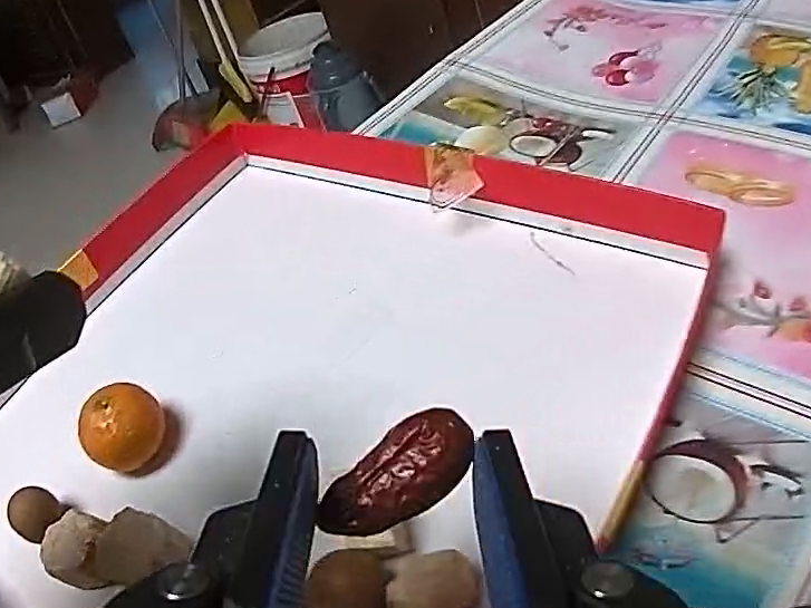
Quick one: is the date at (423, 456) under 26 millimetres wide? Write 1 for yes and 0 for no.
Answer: 1
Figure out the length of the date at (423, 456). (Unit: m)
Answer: around 0.030 metres
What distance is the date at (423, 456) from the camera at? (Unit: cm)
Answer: I'd say 11.6 centimetres.
